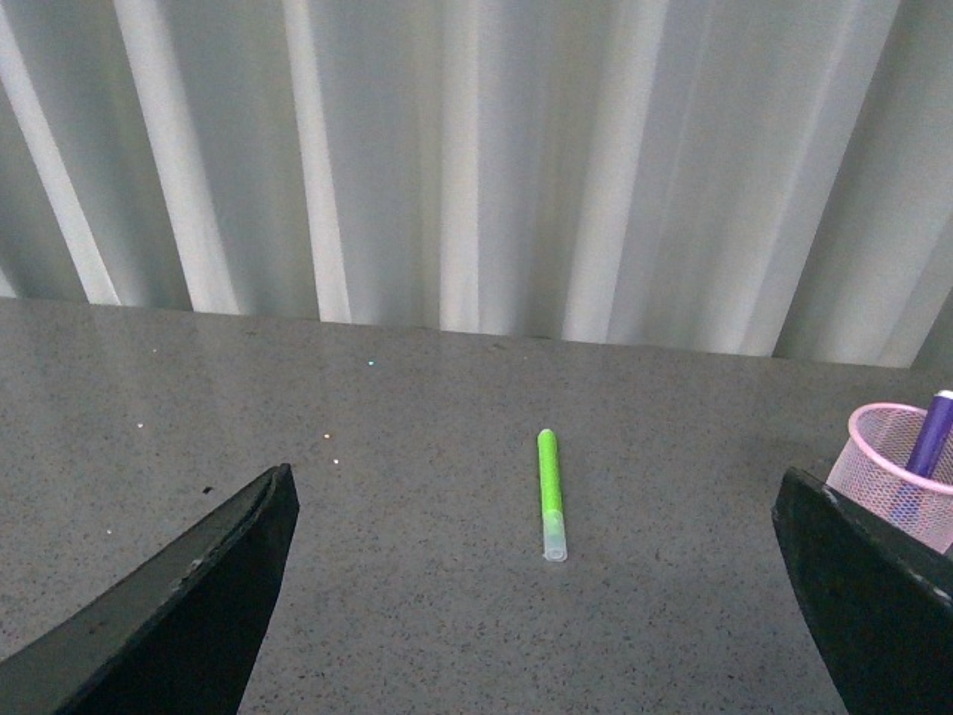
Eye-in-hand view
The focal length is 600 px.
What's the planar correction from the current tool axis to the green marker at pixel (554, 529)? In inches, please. Right by 1.9 inches, then down by 9.7 inches.
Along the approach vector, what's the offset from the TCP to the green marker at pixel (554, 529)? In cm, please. 23.3 centimeters.
